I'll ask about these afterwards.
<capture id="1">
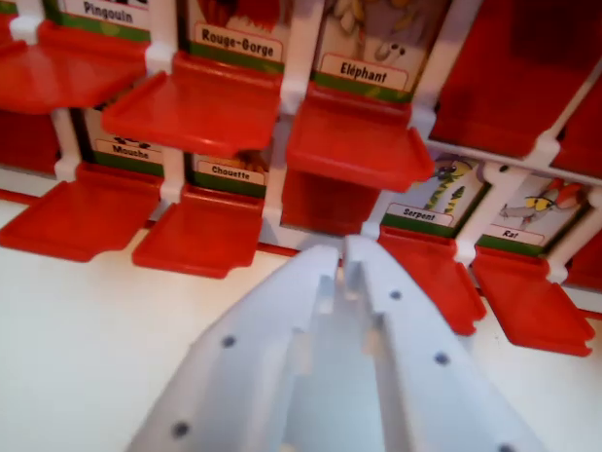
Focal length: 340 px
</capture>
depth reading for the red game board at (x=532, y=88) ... 7.3 cm
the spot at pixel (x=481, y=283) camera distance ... 10.3 cm
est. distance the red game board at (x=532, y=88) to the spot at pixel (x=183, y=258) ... 8.8 cm
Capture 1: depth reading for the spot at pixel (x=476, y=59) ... 7.1 cm
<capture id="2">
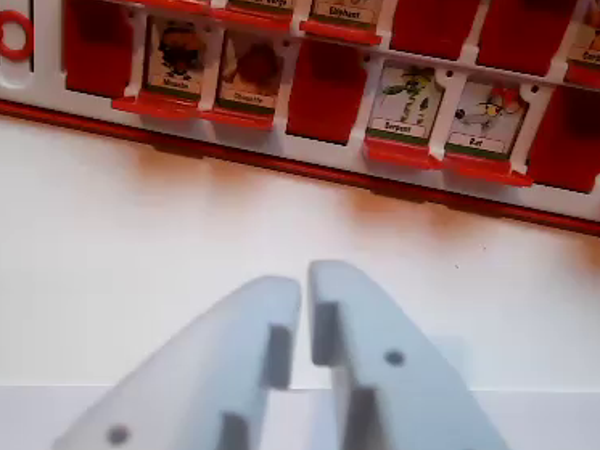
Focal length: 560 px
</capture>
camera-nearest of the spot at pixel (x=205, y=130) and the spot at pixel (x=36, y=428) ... The spot at pixel (x=36, y=428)
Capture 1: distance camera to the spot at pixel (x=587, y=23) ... 6.3 cm
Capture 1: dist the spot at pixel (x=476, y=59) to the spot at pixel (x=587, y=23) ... 2.1 cm
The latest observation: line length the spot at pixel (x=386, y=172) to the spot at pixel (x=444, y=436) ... 17.3 cm
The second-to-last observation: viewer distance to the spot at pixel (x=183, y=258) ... 8.2 cm
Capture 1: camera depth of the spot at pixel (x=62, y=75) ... 6.5 cm
